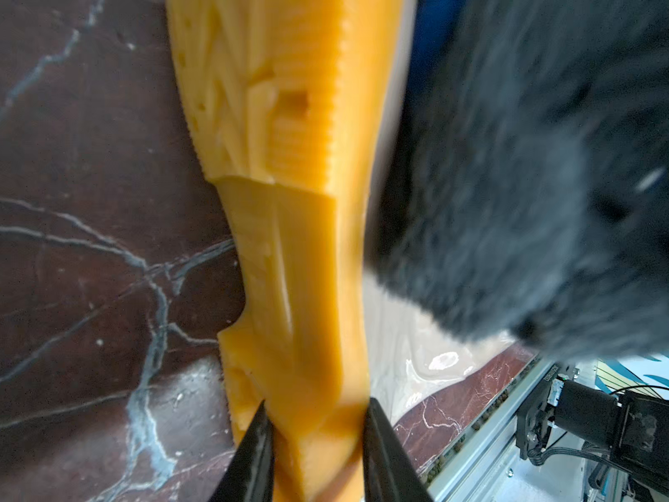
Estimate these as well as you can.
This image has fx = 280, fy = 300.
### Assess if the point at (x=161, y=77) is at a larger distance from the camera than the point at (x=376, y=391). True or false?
false

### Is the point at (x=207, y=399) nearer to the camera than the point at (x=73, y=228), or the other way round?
point at (x=73, y=228)

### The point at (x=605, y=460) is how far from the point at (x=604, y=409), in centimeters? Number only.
5.4

